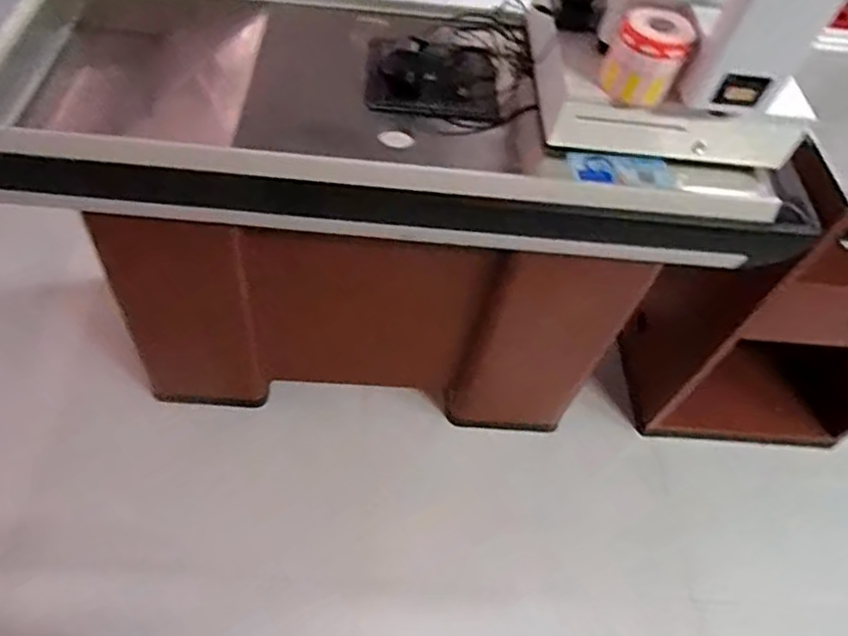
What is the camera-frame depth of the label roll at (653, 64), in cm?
97.4
